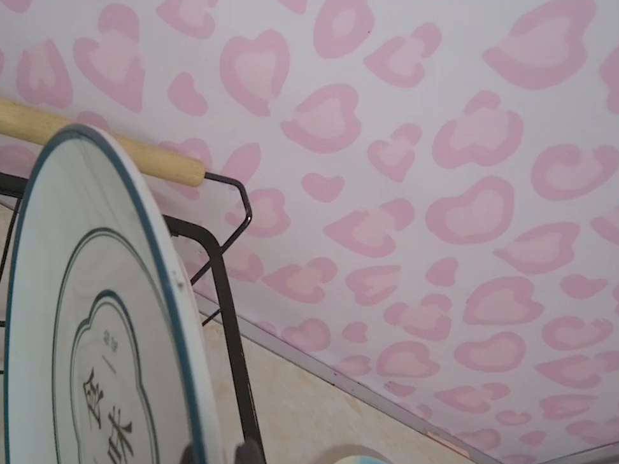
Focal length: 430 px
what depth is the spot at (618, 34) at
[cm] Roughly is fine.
About 34 cm.

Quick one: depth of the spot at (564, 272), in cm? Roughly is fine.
About 47 cm from the camera.

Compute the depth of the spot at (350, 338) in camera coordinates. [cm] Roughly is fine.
That's 54 cm.

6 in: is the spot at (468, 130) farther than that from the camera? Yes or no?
yes

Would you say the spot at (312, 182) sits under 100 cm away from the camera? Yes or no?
yes

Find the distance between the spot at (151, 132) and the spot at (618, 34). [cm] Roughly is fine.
I get 35 cm.

